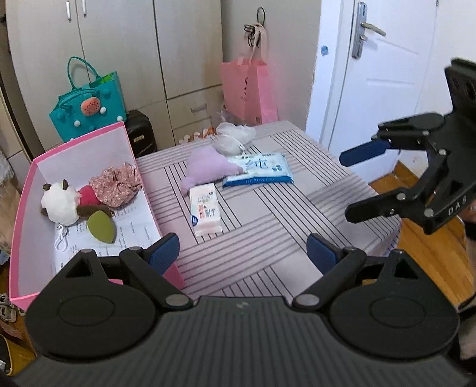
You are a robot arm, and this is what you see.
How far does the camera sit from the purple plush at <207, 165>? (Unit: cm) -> Approx. 38.0 cm
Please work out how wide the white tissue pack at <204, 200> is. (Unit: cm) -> Approx. 4.3 cm
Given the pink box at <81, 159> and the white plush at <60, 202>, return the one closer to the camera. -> The white plush
